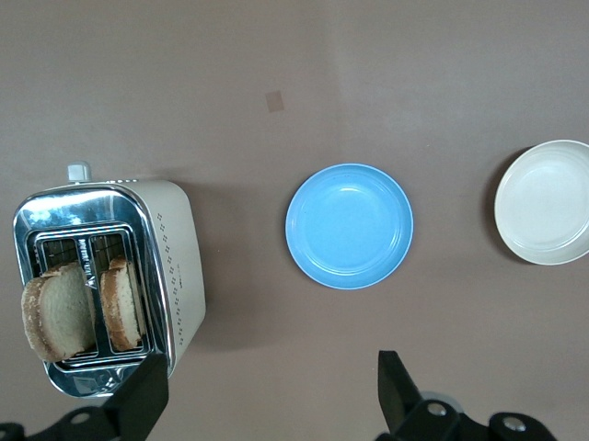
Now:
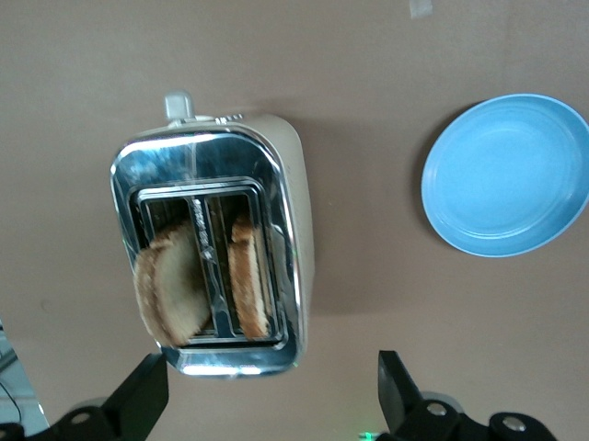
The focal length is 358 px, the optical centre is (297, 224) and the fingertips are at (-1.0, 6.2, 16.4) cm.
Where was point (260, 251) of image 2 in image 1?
[134, 280]
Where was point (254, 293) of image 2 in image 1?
[120, 307]
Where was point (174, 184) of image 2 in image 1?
[64, 227]
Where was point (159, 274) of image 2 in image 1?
[44, 296]
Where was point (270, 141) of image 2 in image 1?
[140, 195]
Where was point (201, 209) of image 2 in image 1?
[85, 246]
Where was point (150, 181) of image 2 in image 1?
[44, 225]
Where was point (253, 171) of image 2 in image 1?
[125, 217]
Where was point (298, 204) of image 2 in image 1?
[178, 246]
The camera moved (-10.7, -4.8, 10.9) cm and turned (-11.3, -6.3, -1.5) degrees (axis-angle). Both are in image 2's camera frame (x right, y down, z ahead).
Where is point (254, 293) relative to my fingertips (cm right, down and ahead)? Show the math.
Match in image 1: (120, 307)
Lens distortion: small
Corrected for the turn = (120, 307) rotated by (11.3, 6.3, 1.5) degrees = (169, 229)
Shift in x = 169 − 254 = -85 px
Pixels from centre = 169 − 297 = -128 px
Depth = (focal length × move right − pixels from centre × move ahead) ÷ shift = (358 × (-10.7) − (-128) × 10.9) ÷ (-85) = (-3830.6 − (-1395.2)) ÷ (-85) = -2435.4 ÷ (-85) = 28.7 cm
Right of the camera = (x − centre x) × depth ÷ focal length = (254 − 297) × 28.7 ÷ 358 = -3.4 cm
Down from the camera = (y − centre y) × depth ÷ focal length = (293 − 224) × 28.7 ÷ 358 = 5.5 cm
Offset = (right, down, depth) − fingertips = (-3.4, 5.5, 28.7) − (-1.0, 6.2, 16.4) = (-2.4, -0.7, 12.3) cm
If I closed now, would that point be between the fingertips? no
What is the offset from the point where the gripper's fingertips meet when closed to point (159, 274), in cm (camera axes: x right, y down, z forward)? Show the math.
Match in image 1: (44, 296)
Lens distortion: small
Corrected for the turn = (44, 296) rotated by (11.3, 6.3, 1.5) degrees = (102, 216)
Shift in y = 216 − 274 = -58 px
Pixels from centre = 216 − 224 = -8 px
Depth = (focal length × move down − pixels from centre × move ahead) ÷ shift = (358 × (-4.8) − (-8) × 10.9) ÷ (-58) = (-1718.4 − (-87.2)) ÷ (-58) = -1631.2 ÷ (-58) = 28.1 cm
Right of the camera = (x − centre x) × depth ÷ focal length = (159 − 297) × 28.1 ÷ 358 = -10.8 cm
Down from the camera = (y − centre y) × depth ÷ focal length = (274 − 224) × 28.1 ÷ 358 = 3.9 cm
Offset = (right, down, depth) − fingertips = (-10.8, 3.9, 28.1) − (-1.0, 6.2, 16.4) = (-9.8, -2.3, 11.7) cm
If I closed now, would that point be between the fingertips? no
